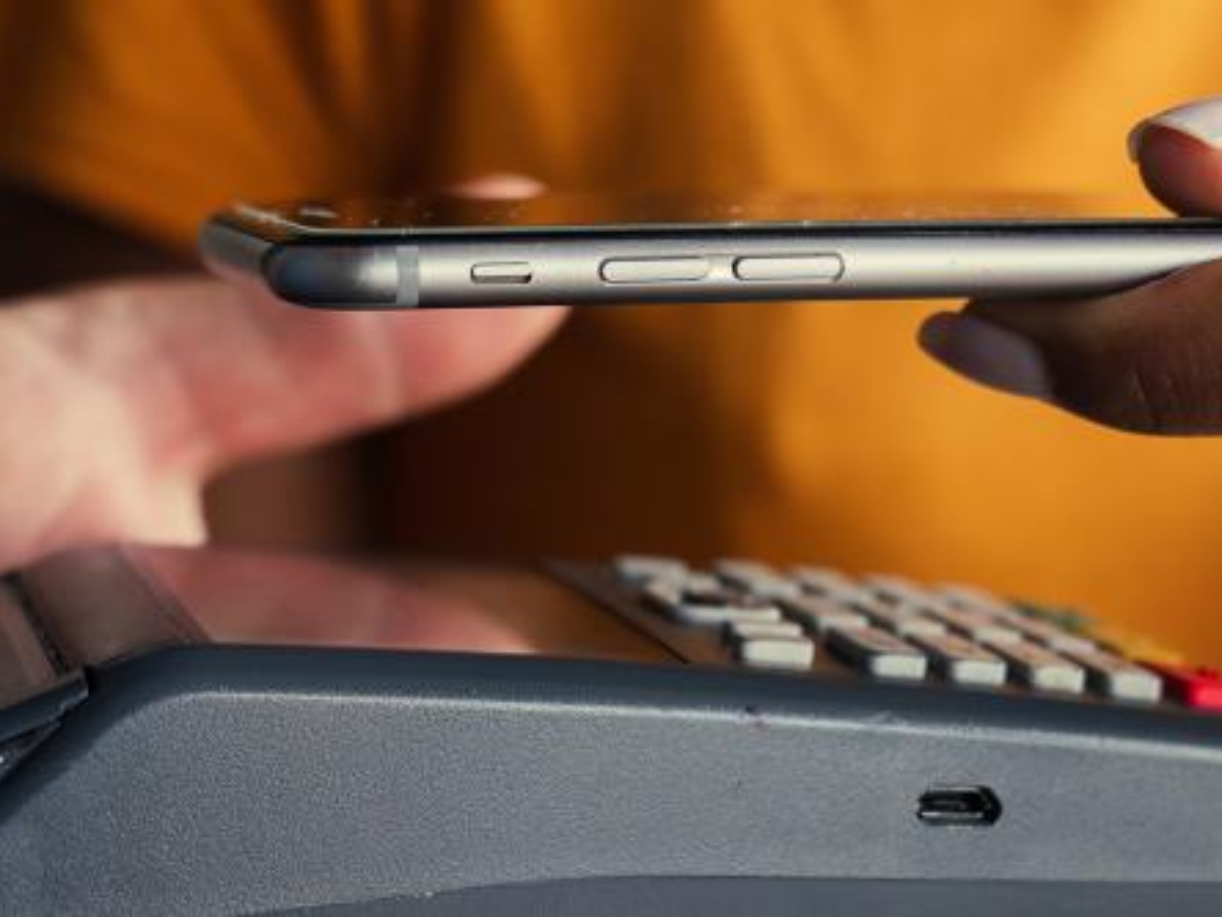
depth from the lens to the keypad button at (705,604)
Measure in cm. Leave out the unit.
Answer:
32.8
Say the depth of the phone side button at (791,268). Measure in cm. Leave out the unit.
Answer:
30.2
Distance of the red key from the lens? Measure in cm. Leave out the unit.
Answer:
31.0
